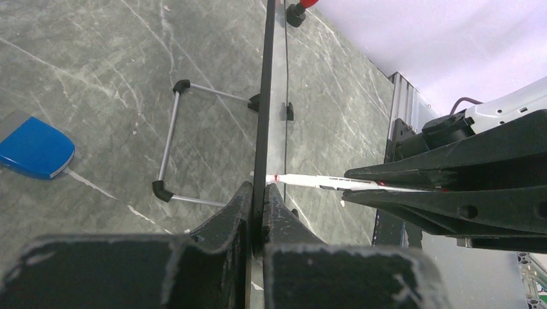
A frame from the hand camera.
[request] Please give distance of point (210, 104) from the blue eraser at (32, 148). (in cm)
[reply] From point (210, 104) to the blue eraser at (32, 148) it is 19.2cm.
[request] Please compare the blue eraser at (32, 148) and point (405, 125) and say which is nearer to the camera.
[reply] Of point (405, 125) and the blue eraser at (32, 148), the one nearer the lens is the blue eraser at (32, 148).
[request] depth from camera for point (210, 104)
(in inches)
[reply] The estimated depth of point (210, 104) from the camera is 14.4in.
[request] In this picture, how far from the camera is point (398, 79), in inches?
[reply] Point (398, 79) lies at roughly 28.8in from the camera.
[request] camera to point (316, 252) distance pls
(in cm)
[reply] The z-distance from the camera to point (316, 252) is 3.4cm.
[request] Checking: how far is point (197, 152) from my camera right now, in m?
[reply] Measured from the camera, point (197, 152) is 0.329m away.
